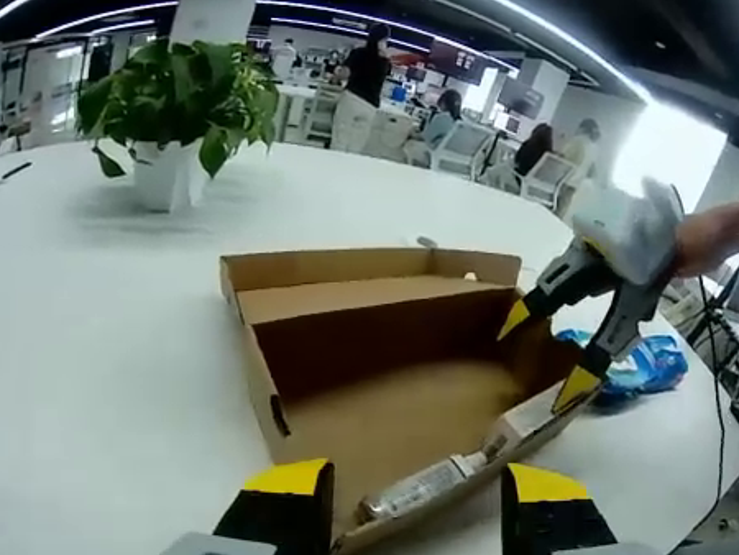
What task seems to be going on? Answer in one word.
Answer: Packing
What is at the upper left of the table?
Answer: It is a leafy green plant in a white pot.
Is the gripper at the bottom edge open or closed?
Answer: The gripper at the bottom edge is open.
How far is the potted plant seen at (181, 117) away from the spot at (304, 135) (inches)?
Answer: 107.0
